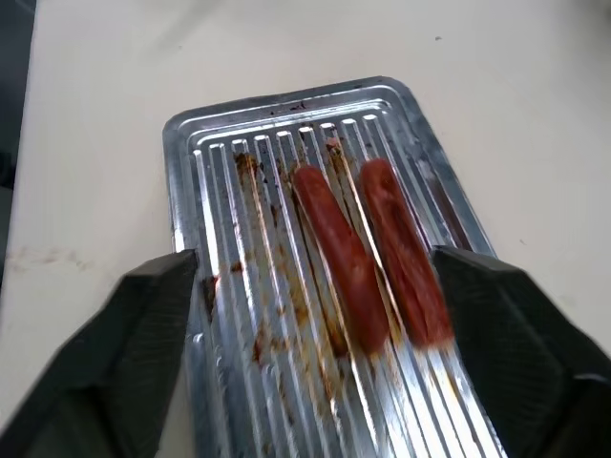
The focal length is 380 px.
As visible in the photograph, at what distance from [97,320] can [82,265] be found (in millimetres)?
138

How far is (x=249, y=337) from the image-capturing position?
16.9 cm

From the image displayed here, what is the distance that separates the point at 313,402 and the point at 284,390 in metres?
0.013

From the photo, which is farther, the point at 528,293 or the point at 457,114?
the point at 457,114

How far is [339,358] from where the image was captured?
6.41 inches

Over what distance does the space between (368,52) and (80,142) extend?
19.0cm

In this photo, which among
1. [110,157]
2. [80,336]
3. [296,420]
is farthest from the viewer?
[110,157]

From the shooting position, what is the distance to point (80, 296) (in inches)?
6.90

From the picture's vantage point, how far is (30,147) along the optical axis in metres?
0.215

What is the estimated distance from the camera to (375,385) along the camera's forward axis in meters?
0.158

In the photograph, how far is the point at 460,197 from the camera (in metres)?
0.184

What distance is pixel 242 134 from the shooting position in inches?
8.31

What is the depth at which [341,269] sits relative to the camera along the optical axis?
0.555 ft

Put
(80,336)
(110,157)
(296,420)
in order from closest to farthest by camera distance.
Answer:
1. (80,336)
2. (296,420)
3. (110,157)

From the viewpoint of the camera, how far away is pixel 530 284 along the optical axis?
0.225 ft

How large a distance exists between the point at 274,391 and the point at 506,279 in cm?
11.8

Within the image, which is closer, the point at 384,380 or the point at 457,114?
the point at 384,380

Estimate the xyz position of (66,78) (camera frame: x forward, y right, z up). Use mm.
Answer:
(241, -151, 97)

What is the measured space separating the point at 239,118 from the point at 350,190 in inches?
2.96

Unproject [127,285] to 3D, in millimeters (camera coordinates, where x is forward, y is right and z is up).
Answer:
(71, -33, -11)

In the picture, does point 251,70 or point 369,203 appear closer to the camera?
point 369,203

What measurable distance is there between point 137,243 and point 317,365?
10.6cm

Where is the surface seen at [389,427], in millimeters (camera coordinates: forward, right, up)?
(151, 36, -80)
